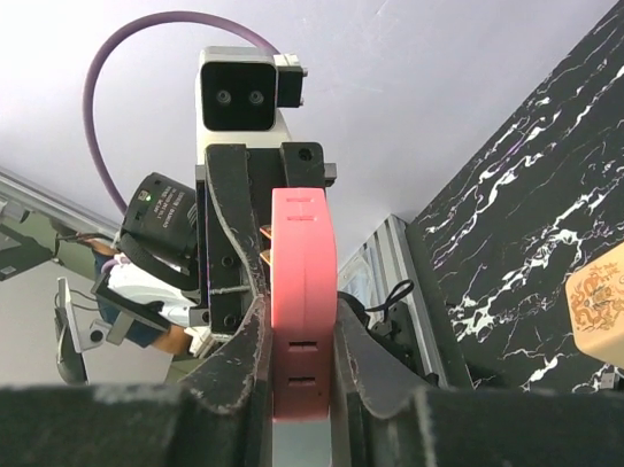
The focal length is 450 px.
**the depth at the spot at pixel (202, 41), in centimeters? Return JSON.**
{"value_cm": 61.8}

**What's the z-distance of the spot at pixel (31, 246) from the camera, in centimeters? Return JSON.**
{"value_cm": 80.7}

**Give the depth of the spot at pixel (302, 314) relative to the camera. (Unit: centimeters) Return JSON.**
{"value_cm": 11.7}

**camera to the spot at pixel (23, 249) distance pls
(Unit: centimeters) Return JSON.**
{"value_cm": 76.9}

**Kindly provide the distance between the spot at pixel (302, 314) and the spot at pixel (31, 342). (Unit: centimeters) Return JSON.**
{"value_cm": 255.1}

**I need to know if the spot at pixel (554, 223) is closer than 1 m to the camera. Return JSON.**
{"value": true}

